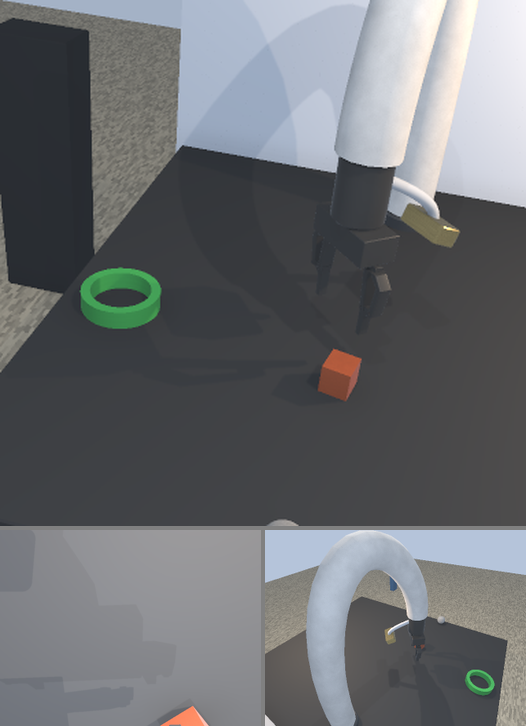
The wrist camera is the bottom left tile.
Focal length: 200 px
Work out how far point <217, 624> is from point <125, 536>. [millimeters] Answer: about 90 millimeters
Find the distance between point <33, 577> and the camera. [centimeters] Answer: about 12.8 centimeters
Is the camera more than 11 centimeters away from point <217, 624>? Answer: yes
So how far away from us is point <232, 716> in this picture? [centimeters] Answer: about 18.2 centimeters
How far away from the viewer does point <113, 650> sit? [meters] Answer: about 0.150 meters
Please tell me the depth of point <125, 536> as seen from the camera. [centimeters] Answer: about 12.7 centimeters
